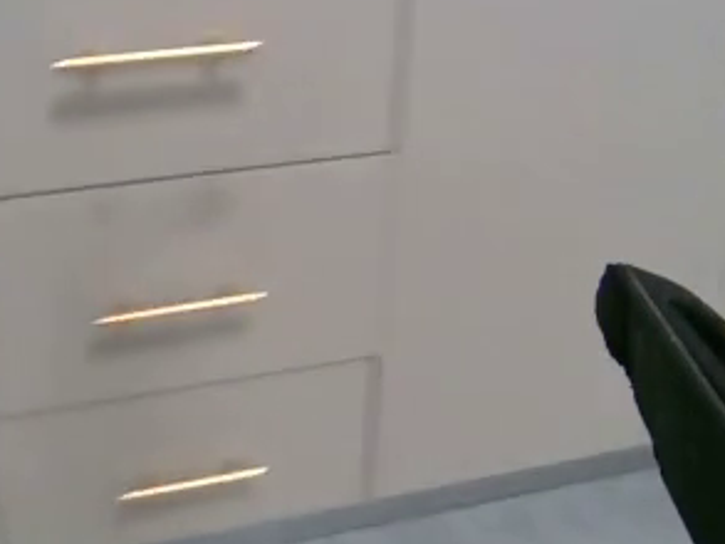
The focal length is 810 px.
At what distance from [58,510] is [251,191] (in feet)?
1.34

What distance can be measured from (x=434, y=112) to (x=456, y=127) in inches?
1.08

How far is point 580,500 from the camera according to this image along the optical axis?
1.14 m

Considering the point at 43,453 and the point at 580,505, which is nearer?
the point at 43,453

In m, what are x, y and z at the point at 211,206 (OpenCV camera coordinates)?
(-0.130, -0.055, 0.684)

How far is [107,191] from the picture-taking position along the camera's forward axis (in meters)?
0.64

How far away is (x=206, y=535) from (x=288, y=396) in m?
0.27

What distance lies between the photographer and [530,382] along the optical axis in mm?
940

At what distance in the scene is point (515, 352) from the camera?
2.975ft

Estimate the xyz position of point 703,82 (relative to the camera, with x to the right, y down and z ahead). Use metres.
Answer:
(0.305, -0.171, 0.801)

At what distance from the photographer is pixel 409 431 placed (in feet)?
3.00

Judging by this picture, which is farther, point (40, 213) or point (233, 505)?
point (233, 505)

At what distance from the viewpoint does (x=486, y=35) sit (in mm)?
693

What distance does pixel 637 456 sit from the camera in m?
1.15

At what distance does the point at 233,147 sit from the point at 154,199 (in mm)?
78

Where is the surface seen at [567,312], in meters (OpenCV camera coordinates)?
(0.212, 0.045, 0.901)

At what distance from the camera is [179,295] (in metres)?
0.72

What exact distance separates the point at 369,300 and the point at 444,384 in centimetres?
15.7

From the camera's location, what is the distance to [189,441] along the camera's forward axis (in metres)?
0.82

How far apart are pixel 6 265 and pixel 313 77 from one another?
0.974 ft

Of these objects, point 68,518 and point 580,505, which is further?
point 580,505
